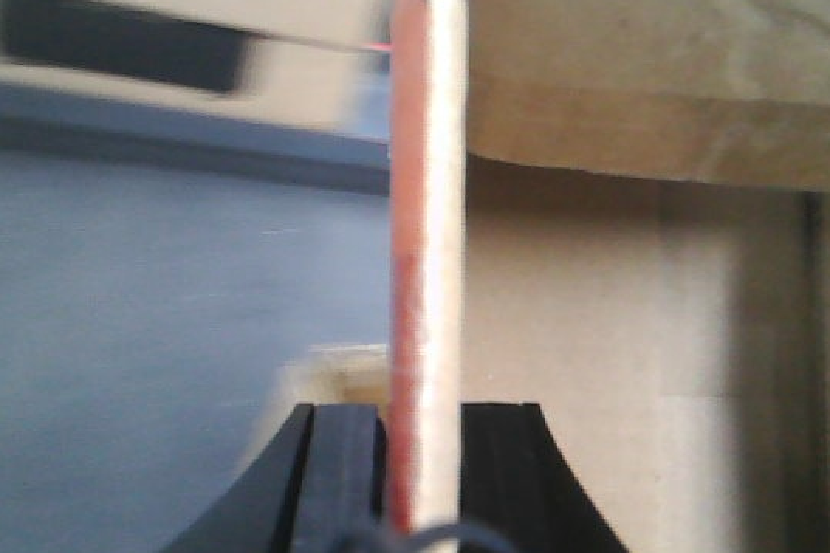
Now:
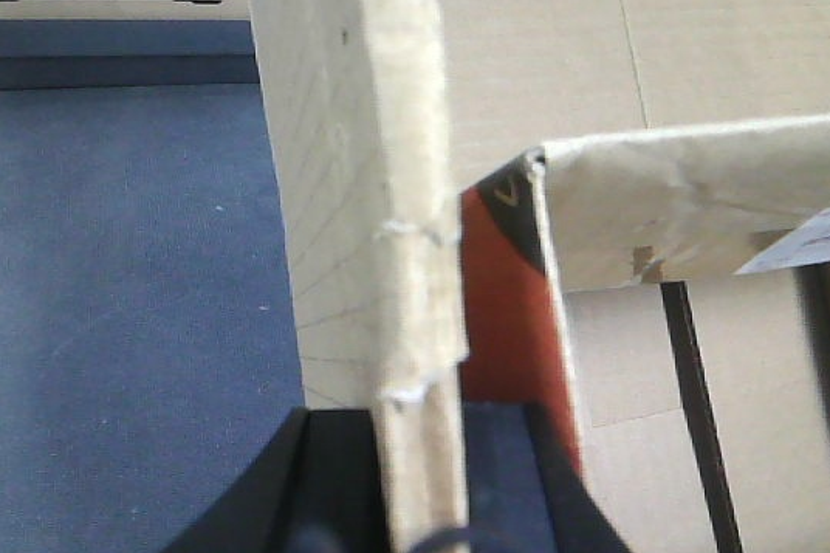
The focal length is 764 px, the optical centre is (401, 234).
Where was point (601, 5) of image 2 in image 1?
hidden
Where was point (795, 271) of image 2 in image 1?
[803, 396]
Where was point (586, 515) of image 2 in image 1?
on the gripper
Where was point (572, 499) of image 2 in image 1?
on the gripper
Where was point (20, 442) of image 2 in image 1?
out of view
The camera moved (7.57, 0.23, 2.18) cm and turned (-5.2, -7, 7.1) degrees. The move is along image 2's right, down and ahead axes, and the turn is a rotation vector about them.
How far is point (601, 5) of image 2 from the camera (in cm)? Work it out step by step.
Same point in image 1: hidden, so can't triangulate
Depth by eye: about 31.9 cm
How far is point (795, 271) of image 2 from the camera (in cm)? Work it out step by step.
Same point in image 1: (803, 396)
Lens distortion: small
Without the rotation = (803, 396) rotated by (5.2, 7, -7.1) degrees = (939, 275)
Disparity in x = 939 - 795 = 144 px
Pixels from centre = 939 - 401 = 538 px
Depth = (focal length * move right - pixels from centre * move ahead) / disparity = (764 * 7.57 - 538 * 2.18) / 144 = (5783.48 - 1172.84) / 144 = 4610.64 / 144 = 32.0 cm
